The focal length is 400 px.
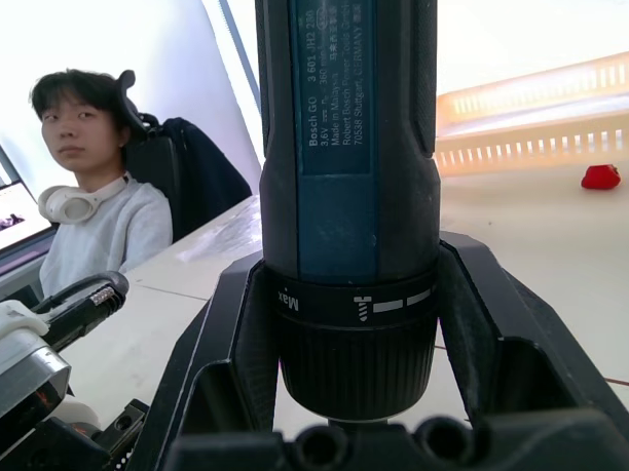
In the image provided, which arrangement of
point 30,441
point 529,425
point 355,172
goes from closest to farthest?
point 529,425 < point 355,172 < point 30,441

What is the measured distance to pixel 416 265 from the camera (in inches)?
3.01

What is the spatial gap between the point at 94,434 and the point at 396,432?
13.6cm

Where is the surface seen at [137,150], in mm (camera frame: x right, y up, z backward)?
(-428, 205, -964)

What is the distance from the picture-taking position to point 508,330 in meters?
0.061

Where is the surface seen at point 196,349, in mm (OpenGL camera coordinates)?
(-19, -19, -65)

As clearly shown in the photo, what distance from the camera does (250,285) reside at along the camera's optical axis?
0.078 metres

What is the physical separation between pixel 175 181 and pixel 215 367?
920 mm

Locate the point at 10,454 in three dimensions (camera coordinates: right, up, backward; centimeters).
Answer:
(-9.1, -6.6, -12.0)

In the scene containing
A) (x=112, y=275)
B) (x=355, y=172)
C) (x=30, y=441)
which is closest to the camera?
(x=355, y=172)

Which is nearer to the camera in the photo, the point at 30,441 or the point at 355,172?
the point at 355,172

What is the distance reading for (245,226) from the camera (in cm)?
69.0

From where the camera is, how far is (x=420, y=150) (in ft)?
0.236

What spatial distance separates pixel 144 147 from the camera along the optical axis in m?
0.951

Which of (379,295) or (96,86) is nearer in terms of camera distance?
(379,295)

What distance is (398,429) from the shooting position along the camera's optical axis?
0.056m

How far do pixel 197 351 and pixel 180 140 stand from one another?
96.3 centimetres

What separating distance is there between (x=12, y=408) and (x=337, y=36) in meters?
0.137

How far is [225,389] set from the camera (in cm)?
6.3

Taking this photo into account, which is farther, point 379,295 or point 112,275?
point 112,275

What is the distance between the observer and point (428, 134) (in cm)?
7.3

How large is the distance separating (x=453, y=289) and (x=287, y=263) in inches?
1.28

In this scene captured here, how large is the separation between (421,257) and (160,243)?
0.880 m
